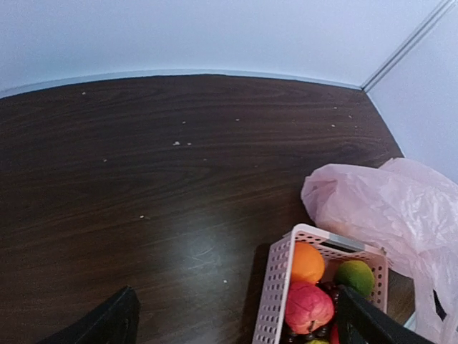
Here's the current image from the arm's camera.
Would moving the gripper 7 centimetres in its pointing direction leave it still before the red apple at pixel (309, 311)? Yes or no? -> Yes.
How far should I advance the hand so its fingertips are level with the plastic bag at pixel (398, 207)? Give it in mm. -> 180 millimetres.
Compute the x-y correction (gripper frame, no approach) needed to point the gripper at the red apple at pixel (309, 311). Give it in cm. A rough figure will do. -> Right by 8 centimetres, then down by 15 centimetres.
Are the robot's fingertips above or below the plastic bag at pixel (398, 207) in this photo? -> Below.
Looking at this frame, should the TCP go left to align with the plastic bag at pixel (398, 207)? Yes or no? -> No.
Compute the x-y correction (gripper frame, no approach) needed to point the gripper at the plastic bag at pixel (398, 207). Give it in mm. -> Right by 224 millimetres, then down by 65 millimetres.
